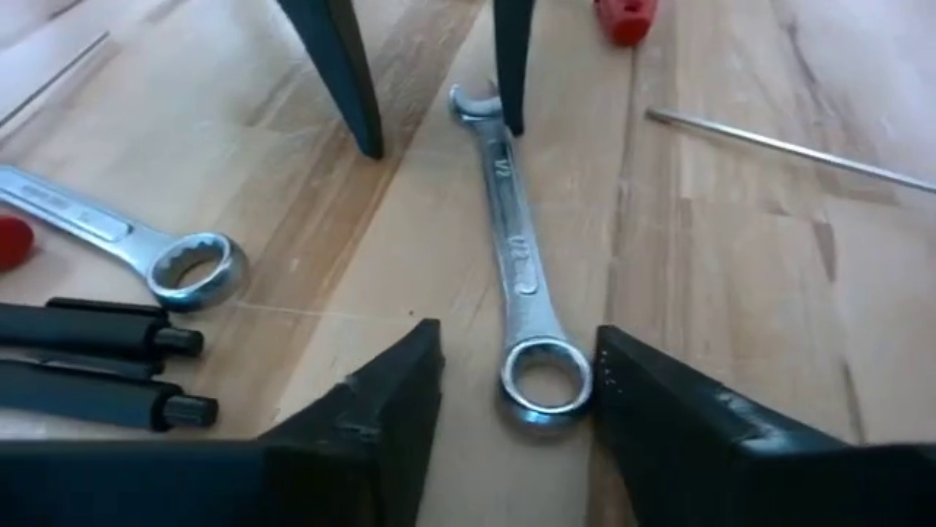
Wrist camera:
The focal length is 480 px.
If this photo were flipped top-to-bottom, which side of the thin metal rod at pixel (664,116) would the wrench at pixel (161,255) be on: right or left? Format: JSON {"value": "left"}
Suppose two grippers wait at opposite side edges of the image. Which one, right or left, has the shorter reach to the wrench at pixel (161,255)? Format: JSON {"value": "left"}
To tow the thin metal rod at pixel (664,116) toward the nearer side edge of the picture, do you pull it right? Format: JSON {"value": "yes"}
